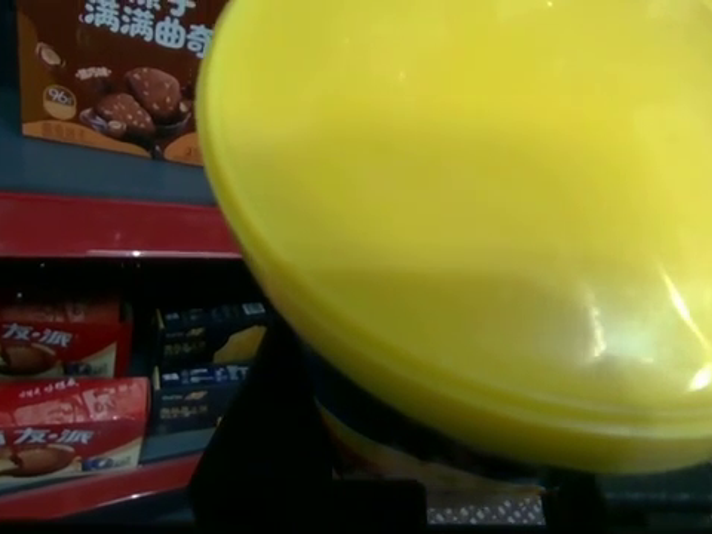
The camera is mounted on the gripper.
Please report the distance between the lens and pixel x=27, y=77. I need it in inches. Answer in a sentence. Pixel x=27, y=77 appears at a camera distance of 12.7 inches.
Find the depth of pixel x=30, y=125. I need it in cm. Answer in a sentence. From the viewpoint of this photo, pixel x=30, y=125 is 34.3 centimetres away.
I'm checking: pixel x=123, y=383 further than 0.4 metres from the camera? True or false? True
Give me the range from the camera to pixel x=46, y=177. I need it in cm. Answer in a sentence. The z-distance from the camera to pixel x=46, y=177 is 32.9 centimetres.
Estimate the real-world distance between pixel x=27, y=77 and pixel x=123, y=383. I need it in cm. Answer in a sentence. The 3D distance between pixel x=27, y=77 and pixel x=123, y=383 comes to 36.1 centimetres.
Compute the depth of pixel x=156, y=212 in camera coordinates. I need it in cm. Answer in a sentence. From the lens, pixel x=156, y=212 is about 35.4 centimetres away.
